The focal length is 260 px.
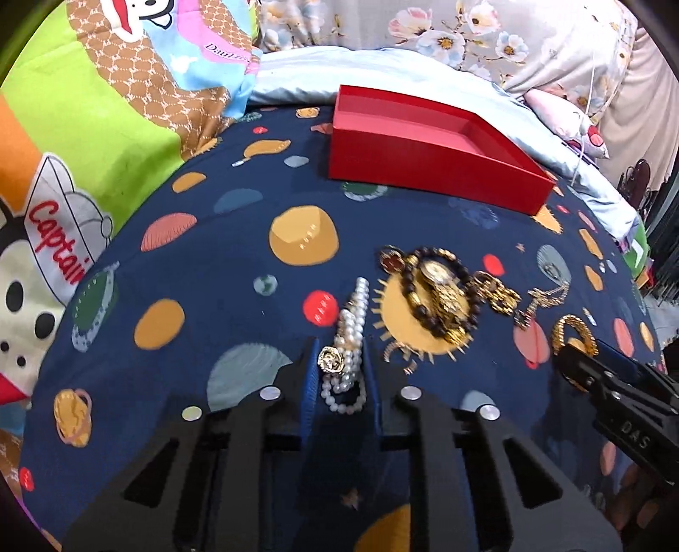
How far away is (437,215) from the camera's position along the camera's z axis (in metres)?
0.203

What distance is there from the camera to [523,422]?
0.105 meters

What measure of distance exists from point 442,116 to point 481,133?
7.5cm

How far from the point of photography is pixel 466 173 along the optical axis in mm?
204

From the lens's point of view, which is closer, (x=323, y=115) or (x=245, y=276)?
(x=245, y=276)

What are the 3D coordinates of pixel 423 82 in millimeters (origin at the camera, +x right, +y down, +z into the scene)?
(228, -527, 541)

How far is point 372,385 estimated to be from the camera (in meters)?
0.085

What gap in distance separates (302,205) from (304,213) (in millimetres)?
14

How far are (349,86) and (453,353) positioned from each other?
39.7 cm

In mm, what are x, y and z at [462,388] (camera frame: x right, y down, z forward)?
(66, 60, 120)

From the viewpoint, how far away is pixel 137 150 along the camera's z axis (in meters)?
0.169

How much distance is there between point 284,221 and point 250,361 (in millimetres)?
99

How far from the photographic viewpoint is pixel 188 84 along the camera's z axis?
273mm

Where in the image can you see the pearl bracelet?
[350, 336]

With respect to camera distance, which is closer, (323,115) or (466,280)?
(466,280)

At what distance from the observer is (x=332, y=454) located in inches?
3.79

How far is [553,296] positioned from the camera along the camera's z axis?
0.168m

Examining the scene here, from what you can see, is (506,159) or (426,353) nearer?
(426,353)
